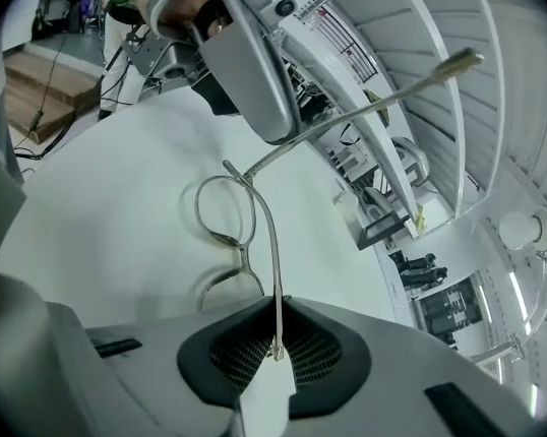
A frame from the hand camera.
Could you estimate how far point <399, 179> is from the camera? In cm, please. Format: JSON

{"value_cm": 64.7}

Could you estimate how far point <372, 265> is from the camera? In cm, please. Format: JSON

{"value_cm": 32.6}

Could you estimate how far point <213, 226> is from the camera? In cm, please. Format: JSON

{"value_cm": 11.8}

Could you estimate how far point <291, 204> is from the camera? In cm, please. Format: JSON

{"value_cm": 21.4}

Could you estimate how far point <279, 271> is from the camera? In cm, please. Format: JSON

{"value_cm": 13.3}

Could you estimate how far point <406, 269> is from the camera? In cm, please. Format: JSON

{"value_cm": 190.6}

